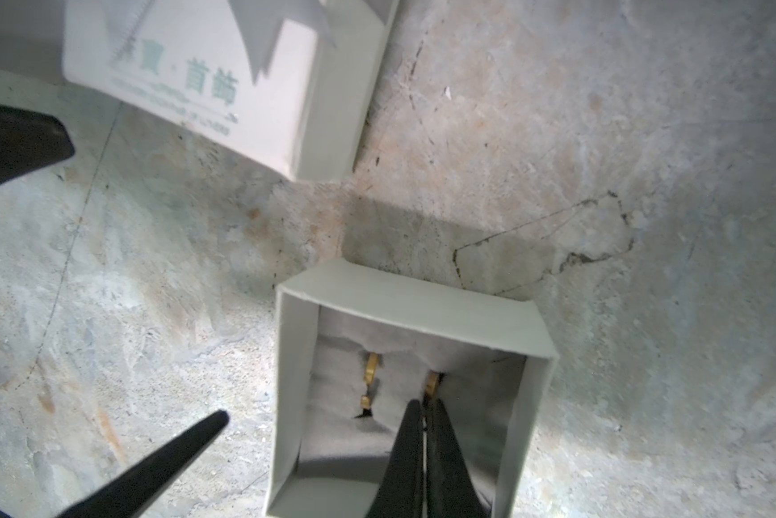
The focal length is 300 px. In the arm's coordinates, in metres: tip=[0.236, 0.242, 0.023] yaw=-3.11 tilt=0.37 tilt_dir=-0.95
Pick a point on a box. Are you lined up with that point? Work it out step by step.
Box: pixel (289, 120)
Going straight down, the gripper lands at: (433, 379)
Offset right in the picture ~ -0.028 m
Offset up in the picture ~ 0.081 m
Picture right, in the arm's axes = (cos(yaw), sin(yaw)) = (cos(-3.11), sin(-3.11)) = (-1.000, -0.032)
Picture up, in the arm's axes = (-sin(yaw), cos(yaw)) = (0.032, -1.000)
Move = offset right * picture right + offset up * picture up = -0.028 * (-1.000, -0.032) + 0.081 * (0.032, -1.000) = (0.031, -0.080) m
Goal = tip + move = (0.236, 0.242) + (0.031, -0.080) = (0.267, 0.162) m
Distance to move = sqrt(0.031**2 + (-0.080)**2) = 0.086 m
Lined up (within 0.02 m)? 0.086 >= 0.02, so no
